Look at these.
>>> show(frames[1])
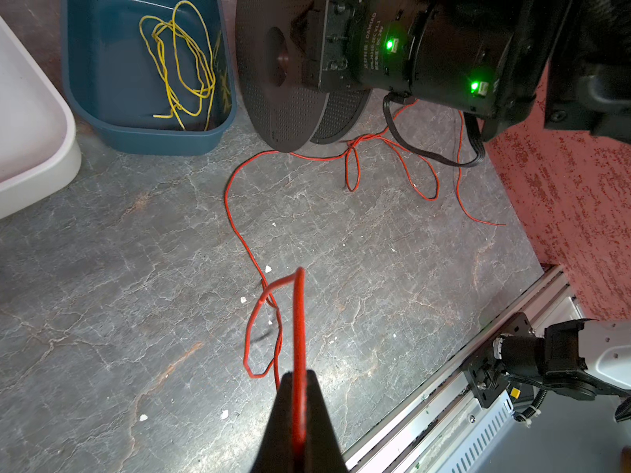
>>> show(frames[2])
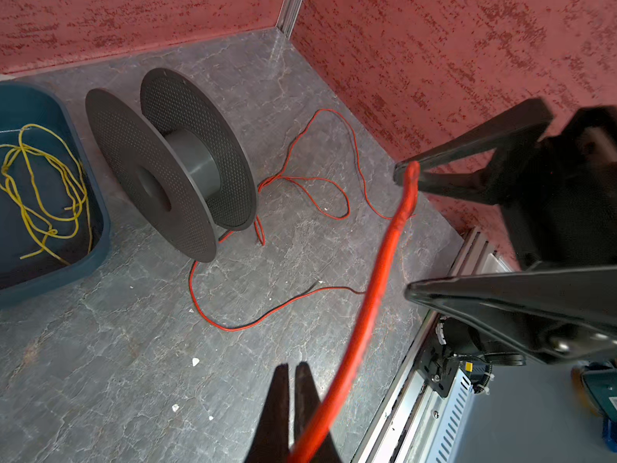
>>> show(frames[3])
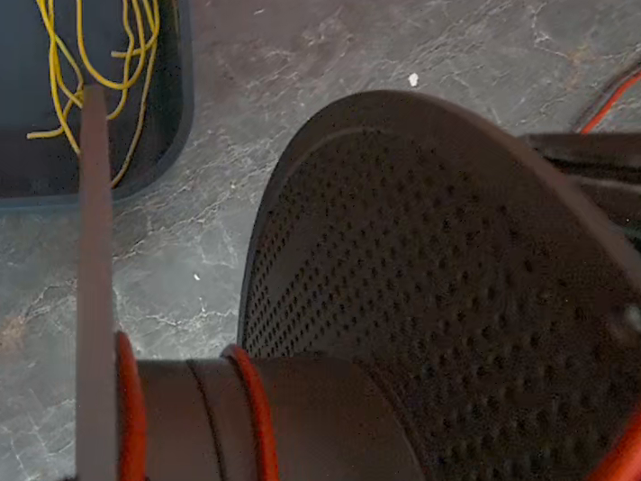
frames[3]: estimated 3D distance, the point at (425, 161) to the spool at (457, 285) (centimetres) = 2.2
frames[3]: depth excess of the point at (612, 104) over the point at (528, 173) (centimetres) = 31.7
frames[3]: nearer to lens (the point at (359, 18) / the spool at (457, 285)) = spool at (457, 285)
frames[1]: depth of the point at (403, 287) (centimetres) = 44.2
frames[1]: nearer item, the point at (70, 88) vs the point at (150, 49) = point at (70, 88)
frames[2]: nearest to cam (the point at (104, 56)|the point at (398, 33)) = point at (104, 56)
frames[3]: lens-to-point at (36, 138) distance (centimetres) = 32.6
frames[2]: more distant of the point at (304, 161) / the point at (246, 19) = point at (246, 19)
